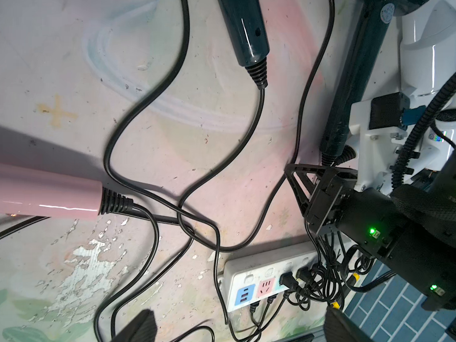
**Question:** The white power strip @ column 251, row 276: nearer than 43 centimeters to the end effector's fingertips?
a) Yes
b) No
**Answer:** a

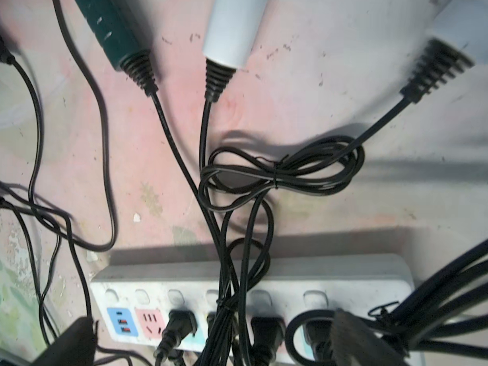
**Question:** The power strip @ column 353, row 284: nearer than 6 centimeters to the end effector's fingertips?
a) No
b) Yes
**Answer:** a

